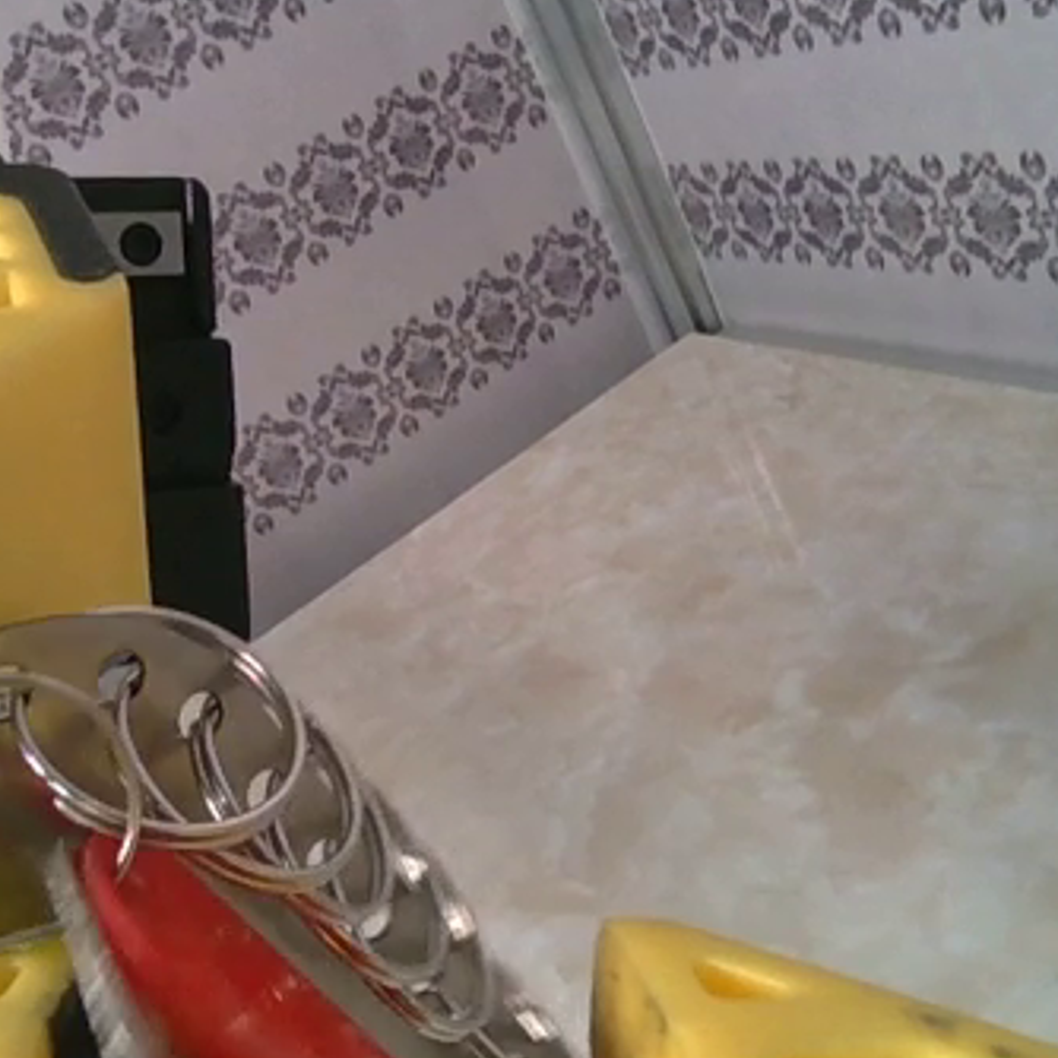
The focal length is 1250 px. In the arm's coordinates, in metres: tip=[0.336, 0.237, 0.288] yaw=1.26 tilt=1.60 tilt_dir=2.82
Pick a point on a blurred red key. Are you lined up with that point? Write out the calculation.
Blurred red key: pixel (258, 1037)
Going straight down, the gripper lands: below the picture
Offset right in the picture ≈ -0.005 m
Offset up in the picture ≈ -0.008 m (measured parallel to the ground, though from here the point appears above the landing spot)
Picture right, in the arm's axes = (cos(yaw), sin(yaw)) = (cos(1.26), sin(1.26)) = (0.306, 0.952)
Picture up, in the arm's axes = (-sin(yaw), cos(yaw)) = (-0.952, 0.306)
Move = offset right * picture right + offset up * picture up = -0.005 * (0.306, 0.952) + (-0.008) * (-0.952, 0.306) = (0.006, -0.007) m
New position = tip + move = (0.336, 0.237) + (0.006, -0.007) = (0.342, 0.230) m
Distance to move = sqrt(0.006^2 + (-0.007)^2) = 0.009 m
Lined up (within 0.02 m)? 0.009 < 0.02, so yes
